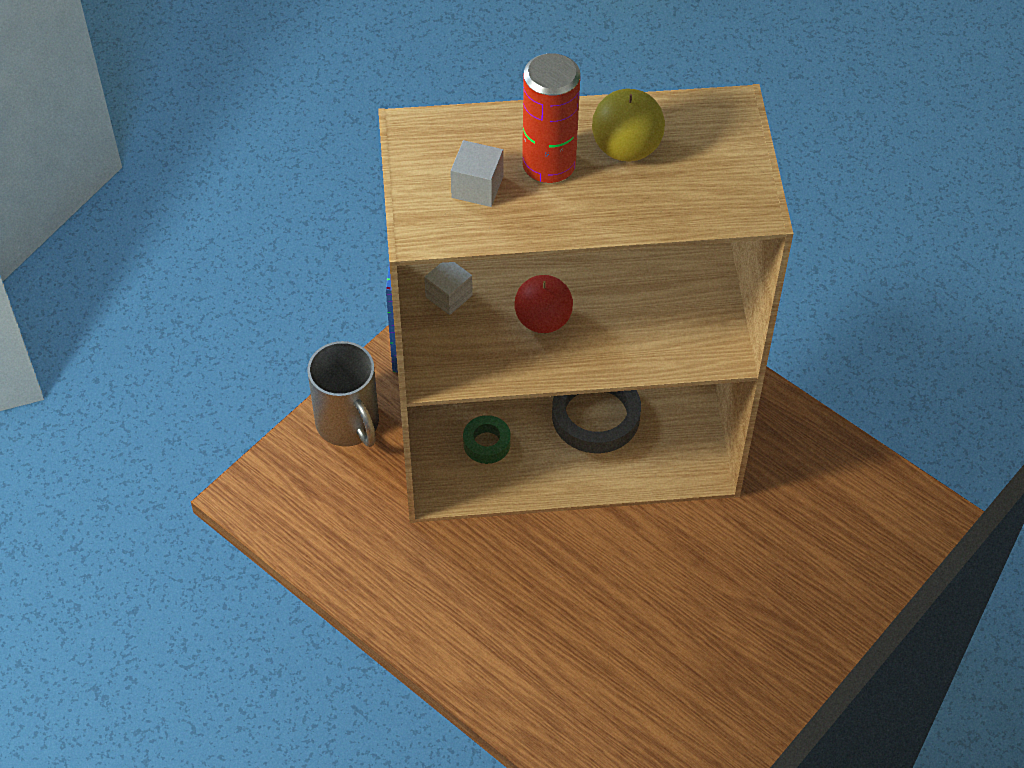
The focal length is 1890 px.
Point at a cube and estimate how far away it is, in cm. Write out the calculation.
Pixel: (477, 173)
Edge pixels: (470, 201), (483, 145)
Span in the image = √((483 − 470)² + (201 − 145)²) = 57 px
True span ≈ 5.5 cm
Depth = focal length × true span / span in the image = 1890 × 5.5 / 57 = 182.4 cm
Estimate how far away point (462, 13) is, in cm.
379.5
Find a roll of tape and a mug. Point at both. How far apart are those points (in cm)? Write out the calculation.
Roll of tape: at (486, 451), depth ≈ 223.6 cm
Mug: at (344, 410), depth ≈ 220.5 cm
Difference across the image ≈ 17.3 cm
Depth difference = 223.6 − 220.5 = 3.1 cm
Distance = √(difference across the image² + depth difference²) = √(17.3² + 3.1²) = 17.6 cm
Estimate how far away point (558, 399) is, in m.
2.272
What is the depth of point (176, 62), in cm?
371.4
